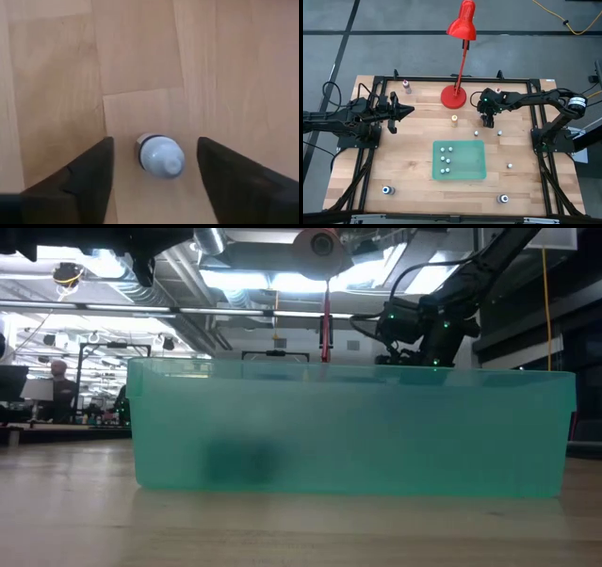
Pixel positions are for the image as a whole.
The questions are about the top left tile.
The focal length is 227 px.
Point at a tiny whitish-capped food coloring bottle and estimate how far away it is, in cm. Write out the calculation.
Pixel: (159, 156)
Edges: (160, 135), (160, 177)
Apparent size = 177 − 135 = 42 px
Physical size ≈ 1.8 cm
Distance from the camera = focal length × physical size ÷ apparent size = 227 × 1.8 ÷ 42 = 9.7 cm
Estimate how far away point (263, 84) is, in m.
0.139
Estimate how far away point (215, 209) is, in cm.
8.7
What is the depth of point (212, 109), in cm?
13.5
